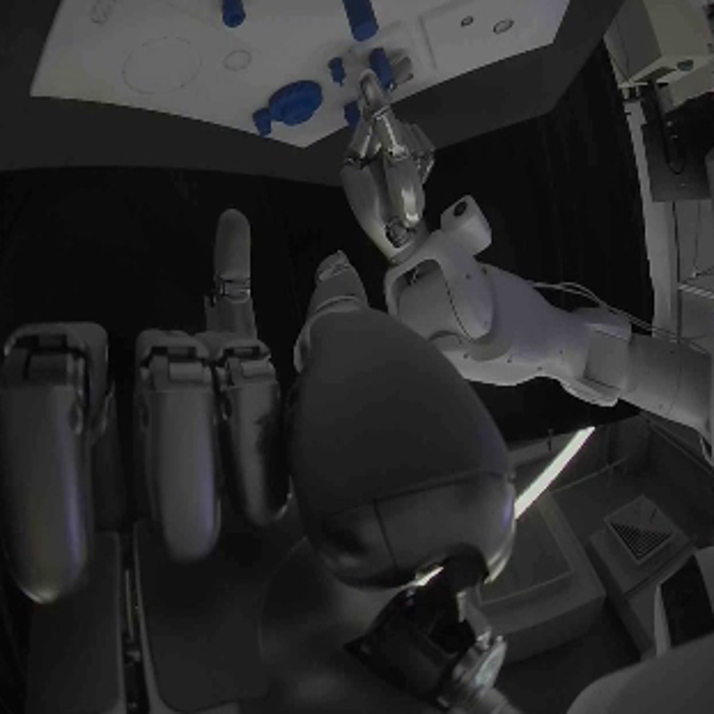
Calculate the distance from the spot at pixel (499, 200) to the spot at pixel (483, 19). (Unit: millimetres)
1035 mm
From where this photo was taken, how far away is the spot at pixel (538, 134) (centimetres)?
110.8 cm
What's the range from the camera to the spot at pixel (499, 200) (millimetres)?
1110 mm
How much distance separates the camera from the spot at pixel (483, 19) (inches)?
8.2 in
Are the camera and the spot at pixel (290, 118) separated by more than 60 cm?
no
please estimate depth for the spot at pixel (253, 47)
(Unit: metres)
0.180 m
